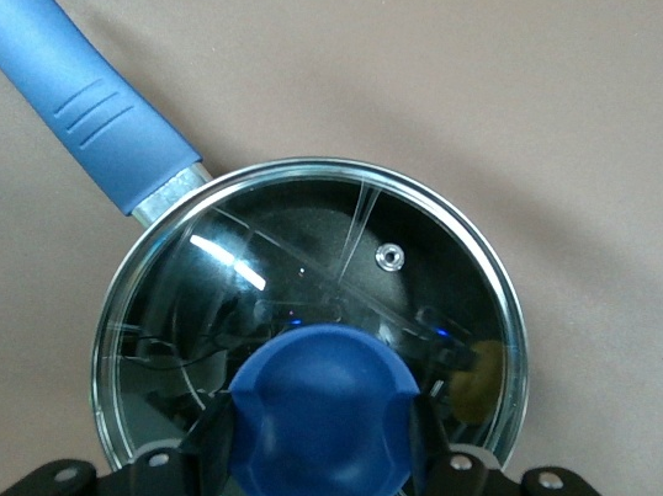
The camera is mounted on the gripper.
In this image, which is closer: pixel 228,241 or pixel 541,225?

pixel 228,241

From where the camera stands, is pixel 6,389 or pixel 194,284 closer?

pixel 194,284

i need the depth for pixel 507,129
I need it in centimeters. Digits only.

27.8

